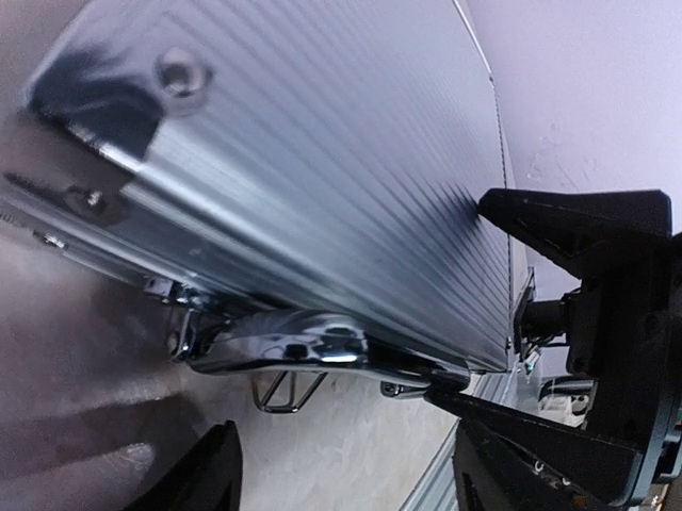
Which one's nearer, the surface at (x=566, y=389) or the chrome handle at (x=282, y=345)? Between the surface at (x=566, y=389) and the chrome handle at (x=282, y=345), the lens is nearest to the chrome handle at (x=282, y=345).
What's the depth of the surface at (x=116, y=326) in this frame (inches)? The distance between the camera and the surface at (x=116, y=326) comes out to 3.3 inches.
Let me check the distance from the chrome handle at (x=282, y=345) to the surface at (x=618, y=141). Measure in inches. Measured point to point, the chrome handle at (x=282, y=345) and the surface at (x=618, y=141) are 31.9 inches apart.
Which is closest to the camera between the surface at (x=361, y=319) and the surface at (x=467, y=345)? Between the surface at (x=361, y=319) and the surface at (x=467, y=345), the one closer to the camera is the surface at (x=361, y=319).
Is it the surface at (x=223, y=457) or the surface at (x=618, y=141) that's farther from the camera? Comparing the surface at (x=618, y=141) and the surface at (x=223, y=457), the more distant object is the surface at (x=618, y=141).
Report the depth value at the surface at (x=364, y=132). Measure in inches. From where the picture was taken, the surface at (x=364, y=132) is about 2.9 inches away.
